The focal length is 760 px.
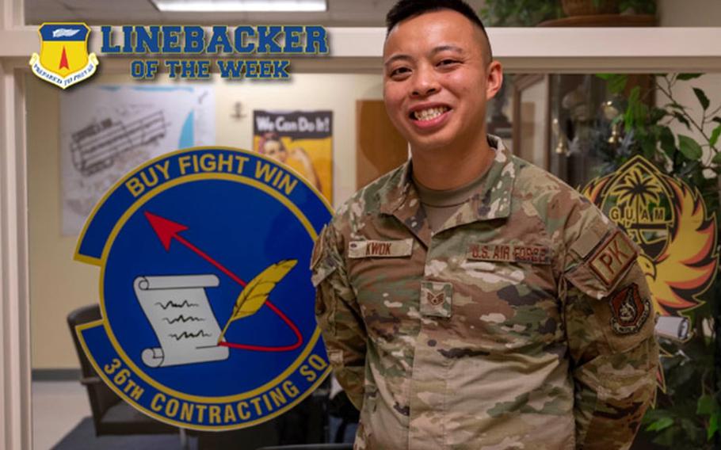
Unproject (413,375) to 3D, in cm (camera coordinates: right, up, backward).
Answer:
(10, -27, -138)

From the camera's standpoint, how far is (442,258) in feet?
4.58

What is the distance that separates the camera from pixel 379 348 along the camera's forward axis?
1464 mm

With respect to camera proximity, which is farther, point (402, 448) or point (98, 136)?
point (98, 136)

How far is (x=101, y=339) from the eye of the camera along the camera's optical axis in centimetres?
189

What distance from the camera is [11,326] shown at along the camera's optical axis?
1934 millimetres

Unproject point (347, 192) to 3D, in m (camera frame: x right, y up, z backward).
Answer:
(-0.03, 0.08, -1.90)

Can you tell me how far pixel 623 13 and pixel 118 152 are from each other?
131 centimetres

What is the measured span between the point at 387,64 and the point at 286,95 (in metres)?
0.57

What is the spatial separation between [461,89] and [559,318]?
0.45 m

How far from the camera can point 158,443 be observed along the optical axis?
193cm

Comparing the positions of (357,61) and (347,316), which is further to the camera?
(357,61)

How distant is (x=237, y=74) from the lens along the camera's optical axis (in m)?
1.89

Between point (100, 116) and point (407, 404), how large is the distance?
3.62ft

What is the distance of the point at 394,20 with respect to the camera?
144 centimetres

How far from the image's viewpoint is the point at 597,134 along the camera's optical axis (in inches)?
76.9

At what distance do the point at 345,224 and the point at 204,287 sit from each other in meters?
0.53

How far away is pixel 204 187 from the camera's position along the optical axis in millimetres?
1903

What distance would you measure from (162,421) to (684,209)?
1.43 metres

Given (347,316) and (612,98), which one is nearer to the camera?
(347,316)

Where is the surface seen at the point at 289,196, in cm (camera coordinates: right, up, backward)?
(-18, 7, -189)
